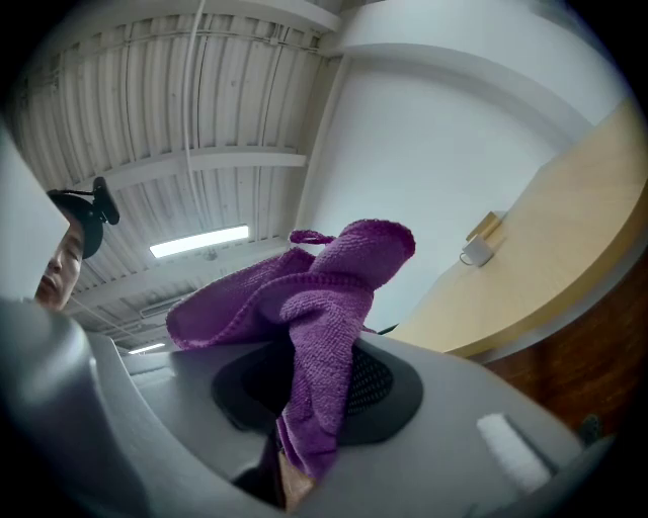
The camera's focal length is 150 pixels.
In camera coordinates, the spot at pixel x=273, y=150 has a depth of 1631 millimetres.
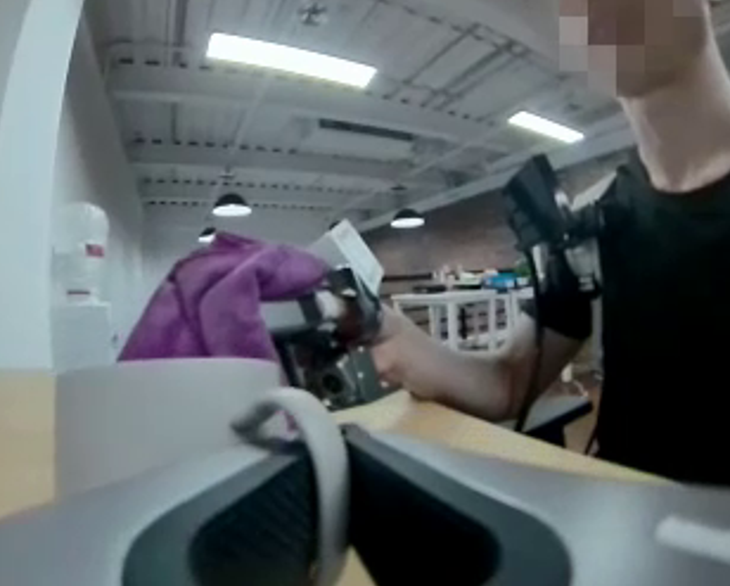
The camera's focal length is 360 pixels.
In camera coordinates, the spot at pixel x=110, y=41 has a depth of 1994 millimetres.
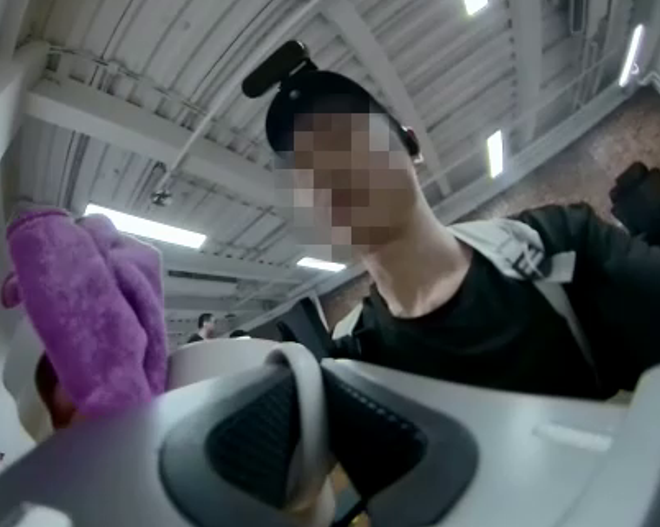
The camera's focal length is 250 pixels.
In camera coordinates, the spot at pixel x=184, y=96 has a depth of 1441 millimetres.
